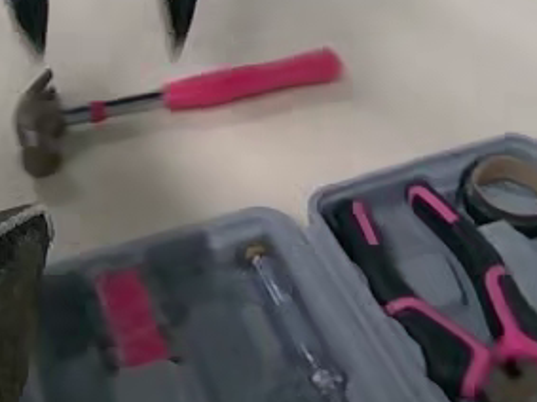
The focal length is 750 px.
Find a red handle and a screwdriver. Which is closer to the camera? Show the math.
Red handle: at (314, 69), depth: about 40.4 cm
Screwdriver: at (300, 336), depth: about 26.8 cm
Compare the depths: 26.8 < 40.4
Answer: screwdriver
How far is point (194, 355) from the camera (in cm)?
27.0
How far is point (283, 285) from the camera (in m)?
0.286
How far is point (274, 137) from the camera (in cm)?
37.6
